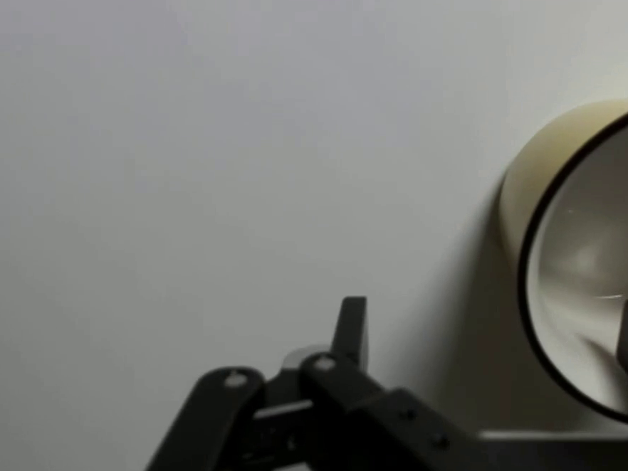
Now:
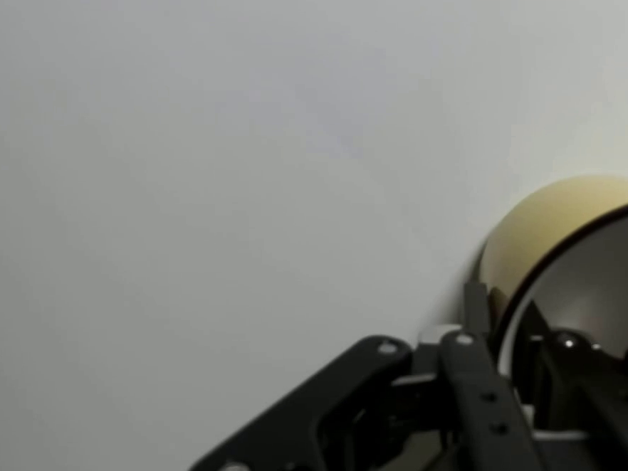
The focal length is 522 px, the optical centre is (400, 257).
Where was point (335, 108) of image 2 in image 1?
[418, 111]
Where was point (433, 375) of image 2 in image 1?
on the gripper
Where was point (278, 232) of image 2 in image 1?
[368, 231]
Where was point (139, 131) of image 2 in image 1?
[235, 147]
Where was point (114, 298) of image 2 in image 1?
[217, 303]
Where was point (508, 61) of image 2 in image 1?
[583, 53]
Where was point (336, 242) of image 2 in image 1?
[423, 237]
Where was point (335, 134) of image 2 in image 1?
[419, 135]
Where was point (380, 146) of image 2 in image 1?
[462, 143]
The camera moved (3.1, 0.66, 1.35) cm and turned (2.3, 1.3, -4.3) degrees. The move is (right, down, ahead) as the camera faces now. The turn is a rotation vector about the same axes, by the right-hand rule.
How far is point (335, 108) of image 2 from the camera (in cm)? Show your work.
In image 1: (418, 111)
Lens distortion: small
Without the rotation = (418, 111) rotated by (-2.3, -1.3, 4.3) degrees = (416, 135)
Disparity in x = 416 - 335 = 81 px
Pixels from centre = 416 - 400 = 16 px
Depth = (focal length · move right - pixels from centre · move ahead) / disparity = (522 · 3.1 - 16 · 1.35) / 81 = (1618.2 - 21.6) / 81 = 1596.6 / 81 = 19.7 cm
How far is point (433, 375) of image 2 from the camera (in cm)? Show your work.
In image 1: it moves with the camera, so can't triangulate
Depth ≈ 12.2 cm
